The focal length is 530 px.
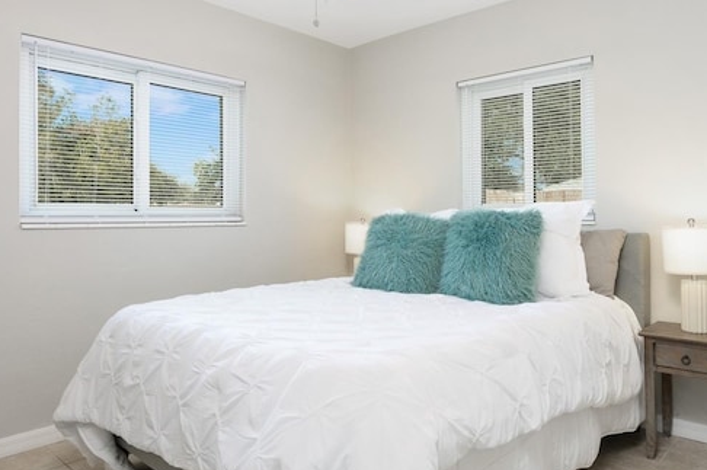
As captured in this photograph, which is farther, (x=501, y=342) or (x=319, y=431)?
(x=501, y=342)

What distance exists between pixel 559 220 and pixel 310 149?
2075mm

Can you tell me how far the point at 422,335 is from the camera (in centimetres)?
182

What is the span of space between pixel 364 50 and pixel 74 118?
228 centimetres

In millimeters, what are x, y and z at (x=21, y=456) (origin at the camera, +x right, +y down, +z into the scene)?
(-1626, 1079, 2651)

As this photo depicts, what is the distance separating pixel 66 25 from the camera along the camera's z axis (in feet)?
9.28

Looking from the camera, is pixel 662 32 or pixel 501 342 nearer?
pixel 501 342

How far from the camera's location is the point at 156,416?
1884mm

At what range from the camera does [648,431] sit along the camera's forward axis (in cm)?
255

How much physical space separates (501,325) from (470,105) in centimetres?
215

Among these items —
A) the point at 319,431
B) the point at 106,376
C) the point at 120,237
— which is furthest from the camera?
the point at 120,237

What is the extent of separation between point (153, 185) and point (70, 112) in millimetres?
622

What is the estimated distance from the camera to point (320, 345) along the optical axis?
5.43 feet

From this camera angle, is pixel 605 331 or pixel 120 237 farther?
pixel 120 237

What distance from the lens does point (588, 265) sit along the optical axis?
9.20 ft

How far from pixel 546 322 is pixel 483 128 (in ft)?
6.22

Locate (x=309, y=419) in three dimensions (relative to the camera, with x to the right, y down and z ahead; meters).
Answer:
(-0.11, 0.47, 1.38)

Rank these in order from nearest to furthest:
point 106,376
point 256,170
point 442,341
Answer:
point 442,341 < point 106,376 < point 256,170

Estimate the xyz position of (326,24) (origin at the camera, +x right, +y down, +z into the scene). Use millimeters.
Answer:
(-196, -1538, 3826)

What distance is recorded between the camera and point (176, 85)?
11.2ft

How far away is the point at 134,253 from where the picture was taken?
10.3 ft

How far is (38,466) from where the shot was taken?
99.6 inches

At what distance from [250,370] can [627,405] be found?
1.91 m
